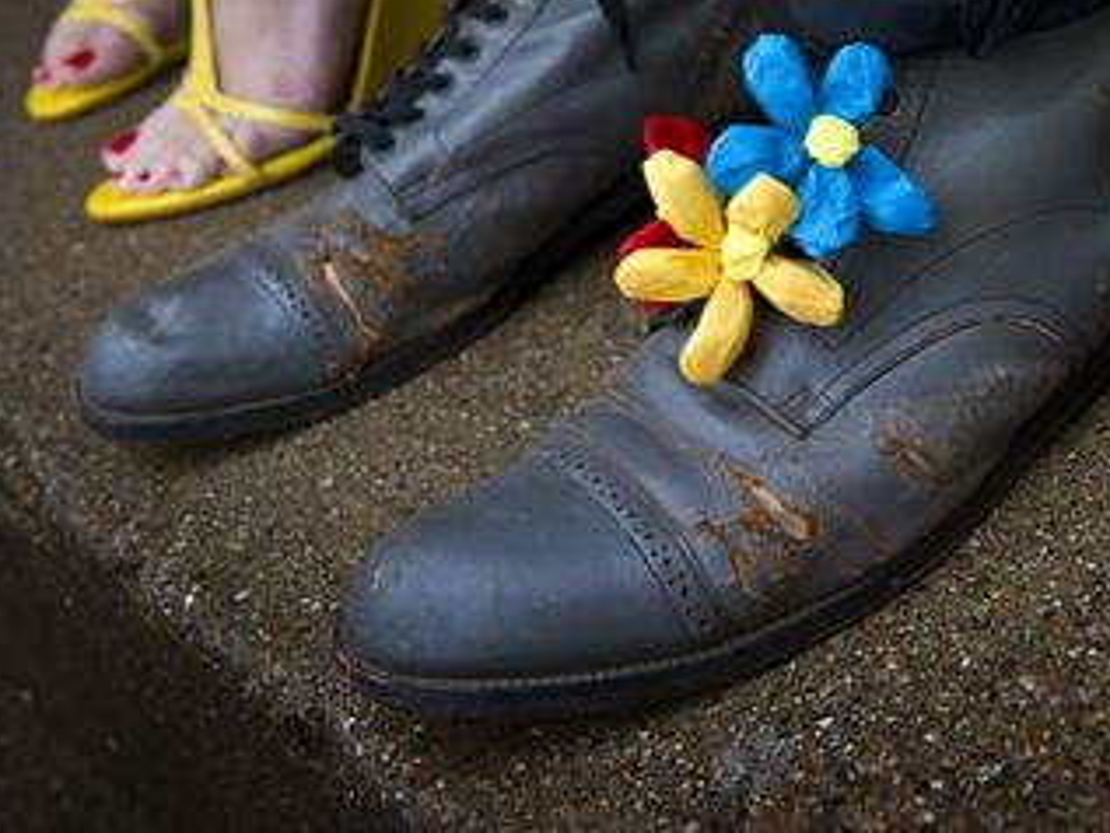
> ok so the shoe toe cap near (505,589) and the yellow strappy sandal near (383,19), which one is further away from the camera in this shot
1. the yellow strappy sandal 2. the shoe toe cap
1
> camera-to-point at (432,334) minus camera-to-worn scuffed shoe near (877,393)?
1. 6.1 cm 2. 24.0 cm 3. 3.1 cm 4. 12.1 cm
4
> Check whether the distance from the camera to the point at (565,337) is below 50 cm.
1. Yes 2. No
2
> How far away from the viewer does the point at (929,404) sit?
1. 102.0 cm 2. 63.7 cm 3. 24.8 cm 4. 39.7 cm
2
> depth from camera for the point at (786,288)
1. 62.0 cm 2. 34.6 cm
1
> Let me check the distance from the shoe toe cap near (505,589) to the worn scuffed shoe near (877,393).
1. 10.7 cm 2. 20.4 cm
1
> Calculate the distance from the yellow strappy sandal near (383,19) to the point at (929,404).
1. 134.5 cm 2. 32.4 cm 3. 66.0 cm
2
